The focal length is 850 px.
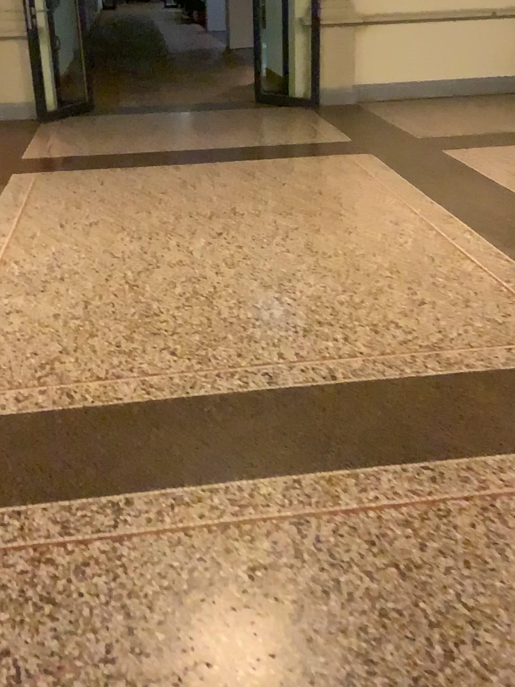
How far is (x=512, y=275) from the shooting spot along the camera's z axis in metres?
3.92

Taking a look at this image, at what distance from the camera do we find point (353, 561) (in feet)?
7.10

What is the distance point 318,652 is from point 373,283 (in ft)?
7.30

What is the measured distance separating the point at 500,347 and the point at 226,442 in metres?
1.20

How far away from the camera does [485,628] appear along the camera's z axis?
6.41ft

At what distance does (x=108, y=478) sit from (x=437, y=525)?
0.94m

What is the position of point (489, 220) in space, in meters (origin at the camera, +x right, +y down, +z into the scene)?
(1.29, -0.69, 4.70)

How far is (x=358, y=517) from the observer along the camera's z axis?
2318mm

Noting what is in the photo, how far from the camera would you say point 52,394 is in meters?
2.99

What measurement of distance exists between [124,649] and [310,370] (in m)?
1.41

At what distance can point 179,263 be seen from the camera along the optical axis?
4179 mm

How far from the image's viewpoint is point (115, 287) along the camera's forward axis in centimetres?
391

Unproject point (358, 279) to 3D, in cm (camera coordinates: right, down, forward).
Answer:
(47, -30, 393)

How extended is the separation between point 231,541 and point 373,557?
1.20 feet

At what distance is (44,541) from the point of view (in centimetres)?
225

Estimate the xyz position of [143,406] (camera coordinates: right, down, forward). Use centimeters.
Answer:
(-39, 21, 291)

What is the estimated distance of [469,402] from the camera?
287 centimetres
